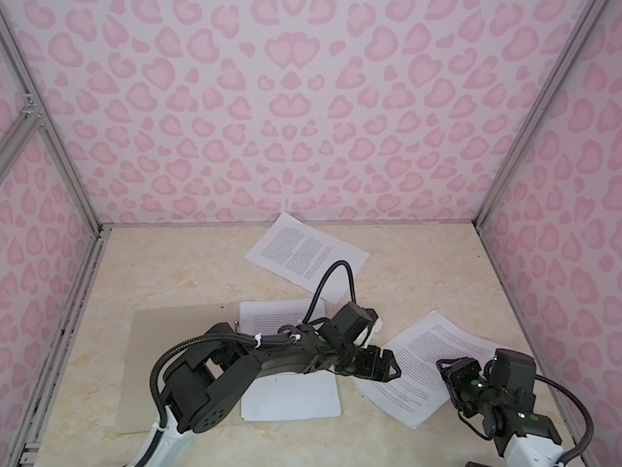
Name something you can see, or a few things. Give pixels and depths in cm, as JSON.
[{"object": "white text sheet", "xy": [284, 249], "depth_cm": 117.1}]
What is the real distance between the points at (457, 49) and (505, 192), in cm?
44.8
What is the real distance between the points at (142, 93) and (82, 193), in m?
0.377
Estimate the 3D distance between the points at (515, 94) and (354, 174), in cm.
41.5
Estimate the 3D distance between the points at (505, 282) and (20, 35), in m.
1.348
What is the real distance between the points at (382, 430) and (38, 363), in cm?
82.3
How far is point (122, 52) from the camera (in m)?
0.889
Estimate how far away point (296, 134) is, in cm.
104.4
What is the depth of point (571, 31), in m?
0.848
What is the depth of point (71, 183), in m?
1.116
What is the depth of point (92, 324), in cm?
102.6
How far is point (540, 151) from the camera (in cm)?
100.6
